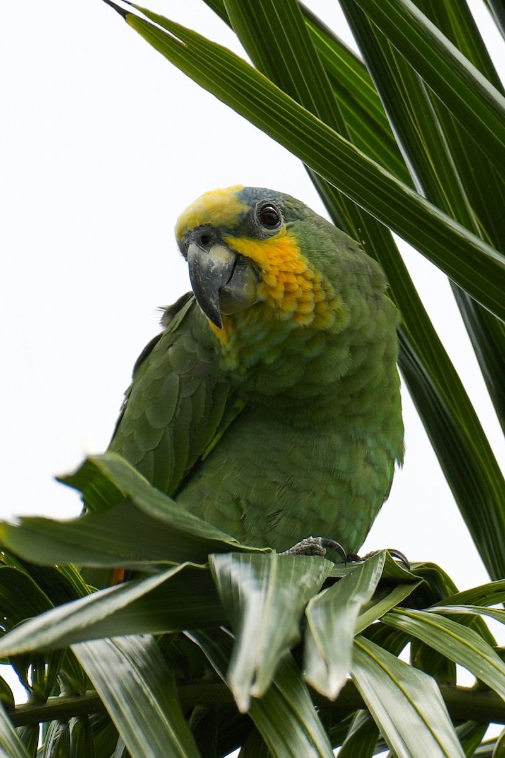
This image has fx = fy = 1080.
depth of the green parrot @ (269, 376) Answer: 0.557 m
